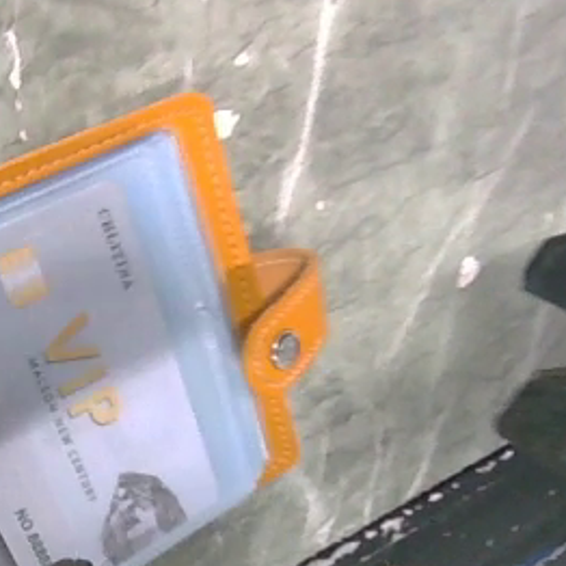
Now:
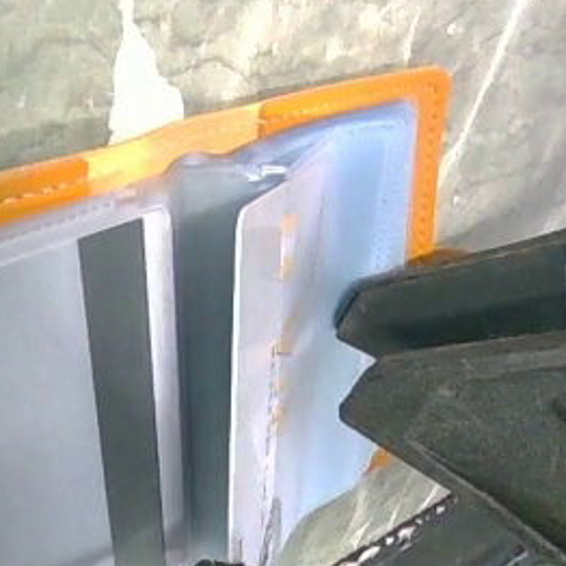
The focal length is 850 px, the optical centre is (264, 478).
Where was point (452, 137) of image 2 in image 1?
[288, 151]
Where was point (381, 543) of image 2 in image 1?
[359, 537]
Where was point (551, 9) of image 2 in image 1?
[380, 3]
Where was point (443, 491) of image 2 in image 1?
[434, 478]
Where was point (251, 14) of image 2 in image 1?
out of view
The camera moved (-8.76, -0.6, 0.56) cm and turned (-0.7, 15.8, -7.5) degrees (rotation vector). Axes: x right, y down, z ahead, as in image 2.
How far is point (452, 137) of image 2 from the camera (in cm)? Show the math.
Match in image 1: (288, 151)
Lens distortion: small
Without the rotation = (288, 151) rotated by (0.7, -15.8, 7.5) degrees = (95, 121)
Parallax in x = 95 - 452 = -357 px
Pixels from centre = 95 - 264 = -169 px
Depth = (focal length · move right - pixels from centre · move ahead) / parallax = (850 · (-8.76) - (-169) · 0.56) / (-357) = (-7446 - (-94.64)) / (-357) = -7351.36 / (-357) = 20.6 cm
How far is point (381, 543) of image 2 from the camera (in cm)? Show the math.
Match in image 1: (359, 537)
Lens distortion: small
Without the rotation = (359, 537) rotated by (0.7, -15.8, 7.5) degrees = (116, 523)
Parallax in x = 116 - 381 = -265 px
Pixels from centre = 116 - 264 = -148 px
Depth = (focal length · move right - pixels from centre · move ahead) / parallax = (850 · (-8.76) - (-148) · 0.56) / (-265) = (-7446 - (-82.88)) / (-265) = -7363.12 / (-265) = 27.8 cm
